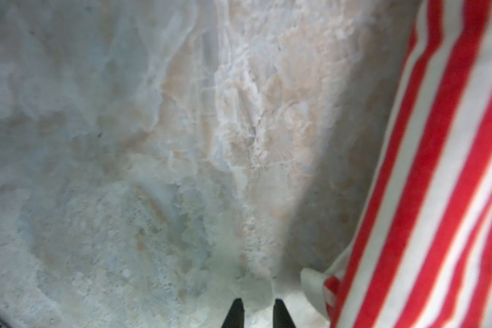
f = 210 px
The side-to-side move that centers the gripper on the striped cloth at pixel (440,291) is 50 millimeters to the right.
